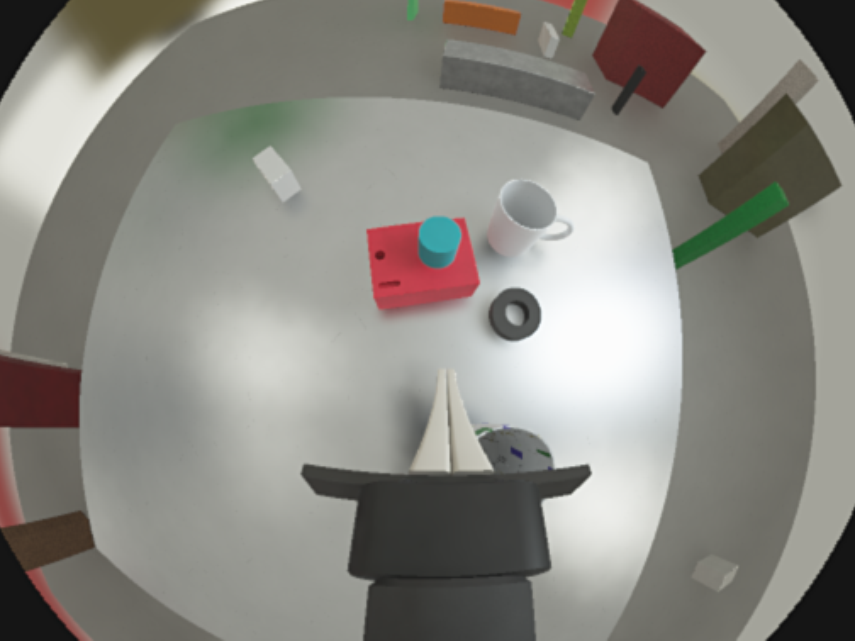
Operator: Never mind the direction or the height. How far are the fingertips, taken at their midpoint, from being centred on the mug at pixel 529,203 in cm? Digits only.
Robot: 22
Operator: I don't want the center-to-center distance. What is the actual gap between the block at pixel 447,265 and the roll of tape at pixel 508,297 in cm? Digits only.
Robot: 3
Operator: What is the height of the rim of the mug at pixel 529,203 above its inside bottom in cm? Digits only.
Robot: 9
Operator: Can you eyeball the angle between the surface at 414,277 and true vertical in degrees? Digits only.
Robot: 90
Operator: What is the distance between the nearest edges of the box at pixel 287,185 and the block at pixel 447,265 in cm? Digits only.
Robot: 17
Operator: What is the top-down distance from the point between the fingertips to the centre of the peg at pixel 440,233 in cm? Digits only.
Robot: 14
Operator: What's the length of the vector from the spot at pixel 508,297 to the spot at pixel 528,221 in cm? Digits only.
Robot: 12
